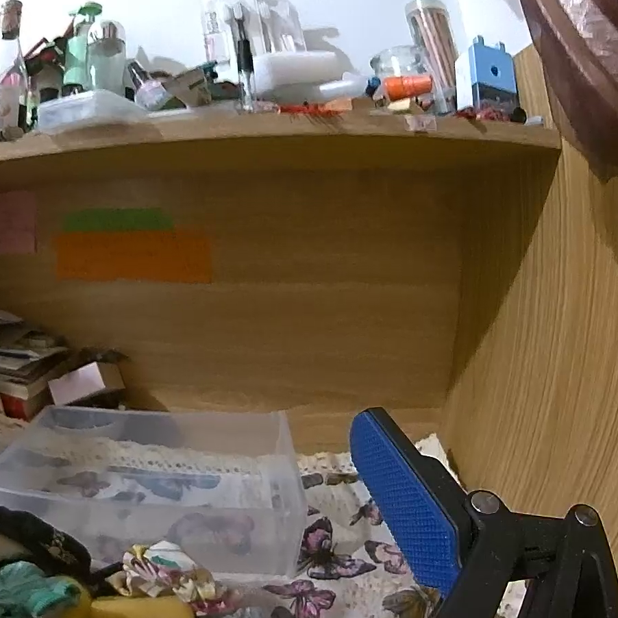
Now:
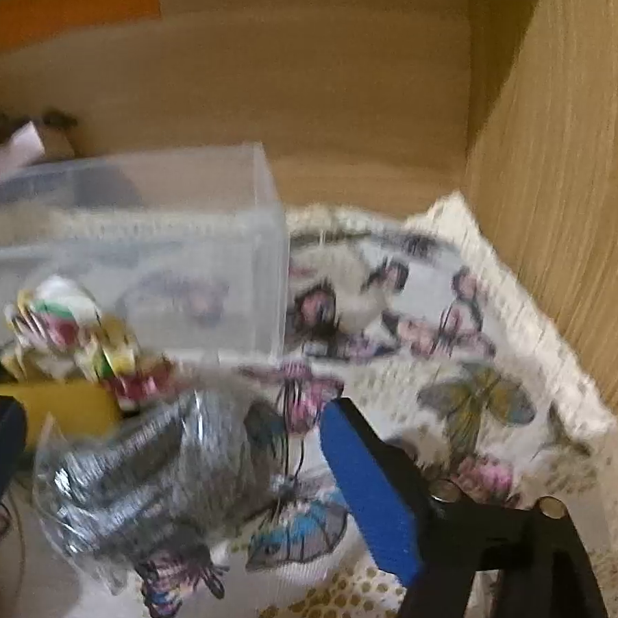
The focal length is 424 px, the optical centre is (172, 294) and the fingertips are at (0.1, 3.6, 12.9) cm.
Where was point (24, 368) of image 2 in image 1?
[130, 588]
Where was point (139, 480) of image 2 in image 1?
out of view
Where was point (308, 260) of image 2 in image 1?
[314, 499]
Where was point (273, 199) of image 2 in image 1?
[291, 452]
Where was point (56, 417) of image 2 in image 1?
out of view
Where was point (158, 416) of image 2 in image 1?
out of view
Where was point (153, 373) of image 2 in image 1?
[223, 598]
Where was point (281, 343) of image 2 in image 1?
[293, 569]
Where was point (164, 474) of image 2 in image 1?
out of view
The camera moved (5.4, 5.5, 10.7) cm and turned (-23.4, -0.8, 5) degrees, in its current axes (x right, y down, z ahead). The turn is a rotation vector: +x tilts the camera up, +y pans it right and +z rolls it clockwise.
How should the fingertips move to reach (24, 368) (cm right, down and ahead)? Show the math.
Match in image 1: (130, 588)
Lens distortion: noticeable, but triangulation still works here
Without the rotation = (130, 588) rotated by (23.4, 0.8, -5) degrees = (157, 381)
Disparity in x = 157 - 24 = 133 px
Pixels from centre = 157 - 172 = -15 px
Depth = (focal length * move right - pixels from centre * move ahead) / disparity = (424 * 5.4 - (-15) * 10.7) / 133 = (2289.6 - (-160.5)) / 133 = 2450.1 / 133 = 18.4 cm
Right of the camera: about -6.8 cm
Down from the camera: about 3.4 cm
Offset = (right, down, depth) - fingertips = (-6.8, 3.4, 18.4) - (0.1, 3.6, 12.9) = (-6.9, -0.2, 5.5) cm
Is that point where the fingertips would close? no
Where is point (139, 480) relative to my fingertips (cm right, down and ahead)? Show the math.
Match in image 1: out of view, so can't triangulate
Depth by eye: about 13.6 cm
Right of the camera: about -1.1 cm
Down from the camera: about 6.4 cm
Offset = (right, down, depth) - fingertips = (-1.1, 6.4, 13.6) - (0.1, 3.6, 12.9) = (-1.2, 2.8, 0.7) cm
Is that point where the fingertips would close? no
